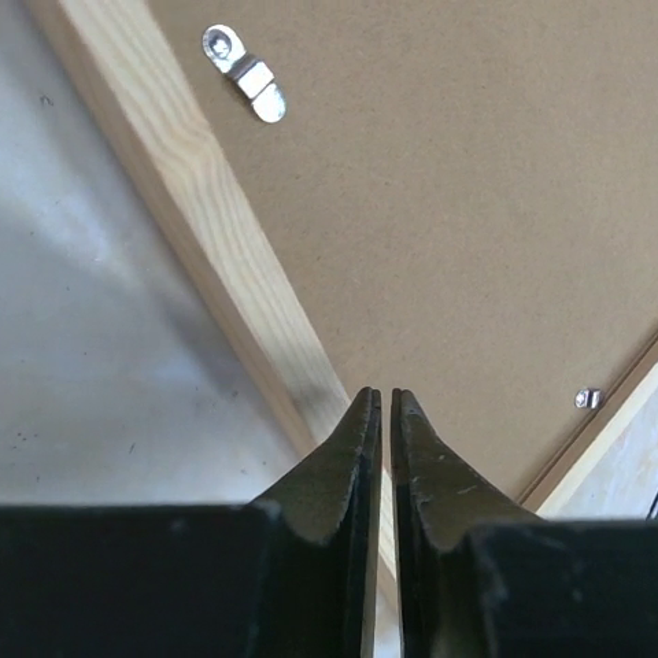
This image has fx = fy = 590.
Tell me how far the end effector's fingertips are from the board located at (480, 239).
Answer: 8.3 cm
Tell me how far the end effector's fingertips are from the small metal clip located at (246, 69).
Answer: 8.8 cm
